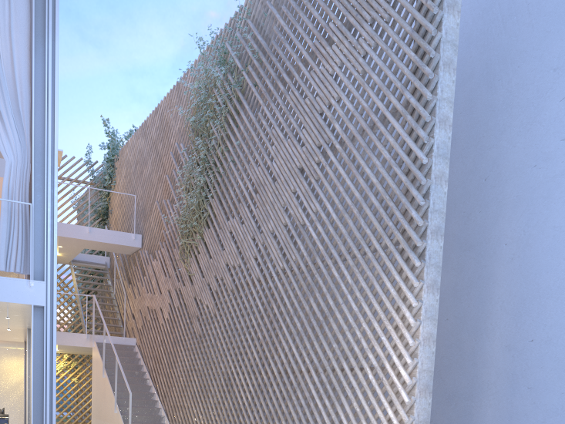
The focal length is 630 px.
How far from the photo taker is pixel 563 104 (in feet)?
14.7

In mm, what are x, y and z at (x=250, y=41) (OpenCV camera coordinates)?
(-262, -1321, 6375)

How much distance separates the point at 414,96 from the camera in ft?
13.9

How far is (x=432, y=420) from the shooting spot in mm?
4899

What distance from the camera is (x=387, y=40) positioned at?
4.64 m

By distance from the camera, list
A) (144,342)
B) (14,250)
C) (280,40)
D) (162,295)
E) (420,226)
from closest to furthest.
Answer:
1. (420,226)
2. (14,250)
3. (280,40)
4. (162,295)
5. (144,342)

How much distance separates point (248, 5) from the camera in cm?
654

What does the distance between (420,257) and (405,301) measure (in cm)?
26

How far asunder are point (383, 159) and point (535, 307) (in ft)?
4.44

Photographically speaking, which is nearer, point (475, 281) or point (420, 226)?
point (420, 226)

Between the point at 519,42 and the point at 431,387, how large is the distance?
2.51 m

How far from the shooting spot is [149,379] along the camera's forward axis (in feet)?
25.3

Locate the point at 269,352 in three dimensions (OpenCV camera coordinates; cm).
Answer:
(-11, 108, 519)

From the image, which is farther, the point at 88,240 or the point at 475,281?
the point at 88,240

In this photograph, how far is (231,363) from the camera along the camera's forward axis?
577 cm

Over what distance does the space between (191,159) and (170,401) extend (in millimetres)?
2557

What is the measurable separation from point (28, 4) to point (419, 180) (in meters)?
2.94

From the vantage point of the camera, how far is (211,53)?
7.32 meters

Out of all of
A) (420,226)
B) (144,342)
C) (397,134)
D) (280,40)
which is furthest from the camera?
(144,342)

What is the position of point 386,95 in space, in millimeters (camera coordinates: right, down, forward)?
(630, -644, 4405)

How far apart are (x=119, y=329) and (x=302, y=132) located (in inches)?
202

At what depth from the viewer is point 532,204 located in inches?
177
